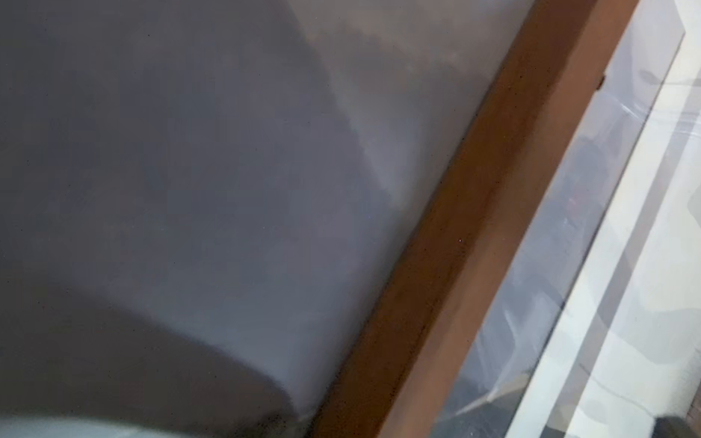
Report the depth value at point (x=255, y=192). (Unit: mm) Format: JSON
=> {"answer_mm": 87}
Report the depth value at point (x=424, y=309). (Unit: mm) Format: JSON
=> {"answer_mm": 104}
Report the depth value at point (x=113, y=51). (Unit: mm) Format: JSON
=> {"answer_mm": 71}
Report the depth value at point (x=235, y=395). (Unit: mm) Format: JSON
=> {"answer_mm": 99}
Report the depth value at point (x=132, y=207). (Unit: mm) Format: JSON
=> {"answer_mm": 79}
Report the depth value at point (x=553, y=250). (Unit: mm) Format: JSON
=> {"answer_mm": 145}
